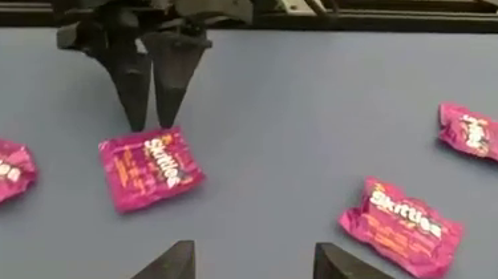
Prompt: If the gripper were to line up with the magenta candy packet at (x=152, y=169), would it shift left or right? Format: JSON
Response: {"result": "left"}

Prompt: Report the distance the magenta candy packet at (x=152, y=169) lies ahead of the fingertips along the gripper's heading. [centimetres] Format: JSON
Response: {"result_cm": 23.0}

